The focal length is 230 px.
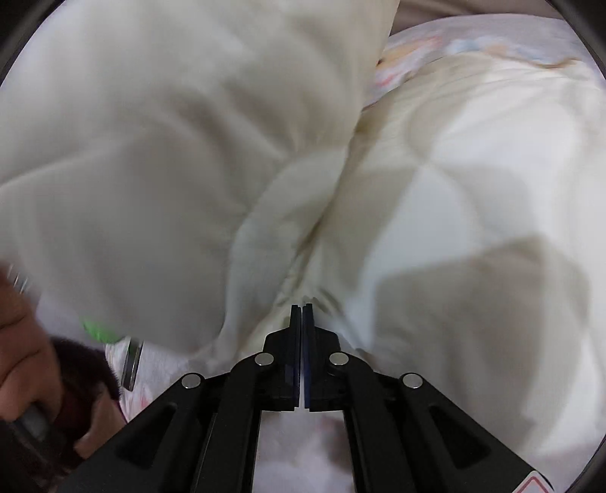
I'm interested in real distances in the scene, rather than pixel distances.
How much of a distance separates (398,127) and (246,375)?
19.8cm

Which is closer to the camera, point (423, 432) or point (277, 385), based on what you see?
point (423, 432)

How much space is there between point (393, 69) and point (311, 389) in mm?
364

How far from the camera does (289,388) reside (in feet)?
0.205

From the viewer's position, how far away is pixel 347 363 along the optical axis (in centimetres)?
6.9

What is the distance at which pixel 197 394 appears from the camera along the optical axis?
54 mm

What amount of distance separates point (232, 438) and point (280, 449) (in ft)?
0.327

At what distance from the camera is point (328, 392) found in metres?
0.061

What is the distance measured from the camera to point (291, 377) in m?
0.067

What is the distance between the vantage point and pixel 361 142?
0.183 meters

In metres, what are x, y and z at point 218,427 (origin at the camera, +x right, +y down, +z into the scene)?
(-0.020, 0.041, 0.042)

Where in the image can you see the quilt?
(455, 212)

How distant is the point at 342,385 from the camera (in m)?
0.063

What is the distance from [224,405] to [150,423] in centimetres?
2.2

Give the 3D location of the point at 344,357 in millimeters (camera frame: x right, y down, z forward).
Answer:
(13, 34, 71)

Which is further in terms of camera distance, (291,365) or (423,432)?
(291,365)

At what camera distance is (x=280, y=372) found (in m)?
0.070

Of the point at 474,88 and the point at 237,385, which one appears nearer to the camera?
the point at 237,385
